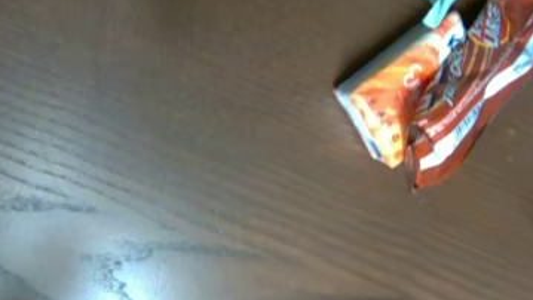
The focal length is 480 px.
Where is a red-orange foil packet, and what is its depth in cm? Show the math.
Location: (517, 28)
Opposite edges: (468, 35), (529, 78)
Apparent size = sqrt((529 - 468)^2 + (78 - 35)^2) = 75 px
True size: about 3.9 cm
Distance = focal length * true size / apparent size = 480 * 3.9 / 75 = 25.0 cm
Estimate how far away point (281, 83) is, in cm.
27.5
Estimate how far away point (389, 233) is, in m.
0.317
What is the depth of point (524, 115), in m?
0.305
